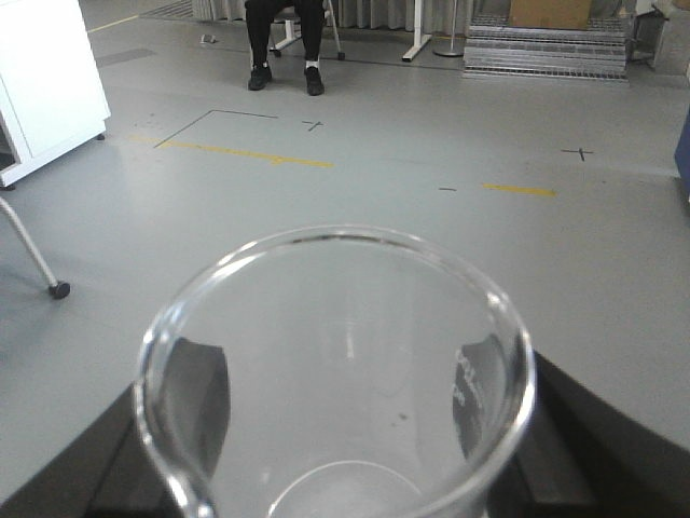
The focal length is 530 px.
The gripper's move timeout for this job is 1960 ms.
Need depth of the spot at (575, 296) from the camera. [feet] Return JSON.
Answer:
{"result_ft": 5.4}
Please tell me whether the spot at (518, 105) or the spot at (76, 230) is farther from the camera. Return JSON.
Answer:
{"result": "spot at (518, 105)"}
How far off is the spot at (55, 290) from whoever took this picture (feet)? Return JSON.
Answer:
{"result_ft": 5.5}
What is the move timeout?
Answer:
The move timeout is 1960 ms.
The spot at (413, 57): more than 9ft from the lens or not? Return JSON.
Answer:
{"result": true}
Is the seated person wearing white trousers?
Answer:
No, the seated person's trousers are black.
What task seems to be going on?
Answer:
The gripper seems to be holding a clear, round container above the floor.
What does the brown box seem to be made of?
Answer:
It seems to be made of cardboard.
